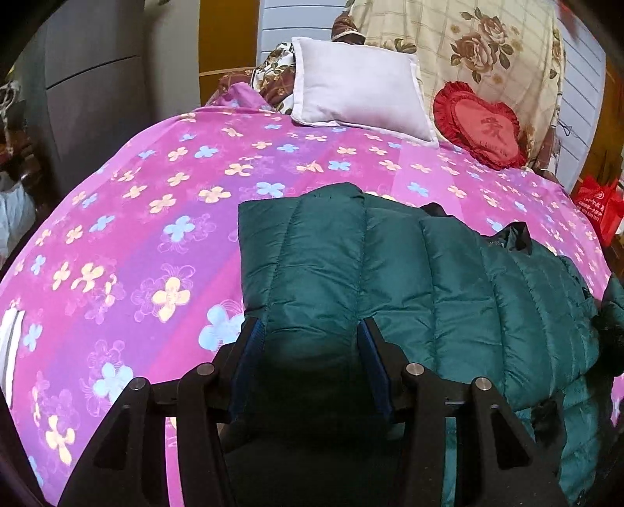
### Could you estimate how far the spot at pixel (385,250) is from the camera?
16 centimetres

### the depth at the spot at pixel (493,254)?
16 centimetres

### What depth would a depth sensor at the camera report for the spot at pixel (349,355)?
12 centimetres

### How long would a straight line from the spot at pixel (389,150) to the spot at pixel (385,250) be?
37 centimetres

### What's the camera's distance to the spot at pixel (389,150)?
44 centimetres

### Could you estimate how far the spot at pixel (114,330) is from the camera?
14 centimetres

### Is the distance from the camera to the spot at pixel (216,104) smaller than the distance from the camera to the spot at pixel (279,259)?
no

